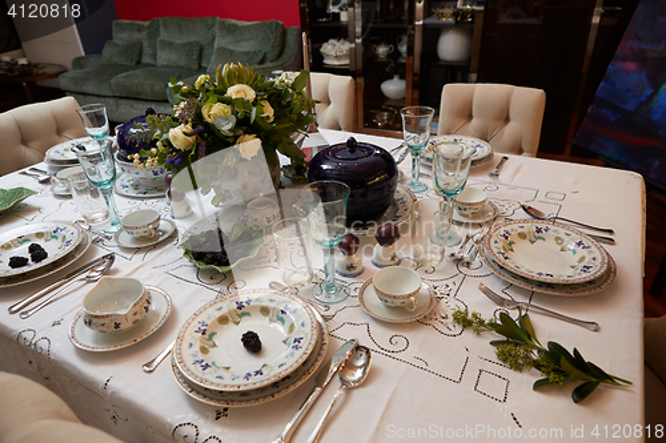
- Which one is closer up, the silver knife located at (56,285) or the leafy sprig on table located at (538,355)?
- That would be the leafy sprig on table.
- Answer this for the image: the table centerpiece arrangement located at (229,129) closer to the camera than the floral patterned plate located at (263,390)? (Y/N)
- N
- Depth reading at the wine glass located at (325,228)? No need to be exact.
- 867 mm or so.
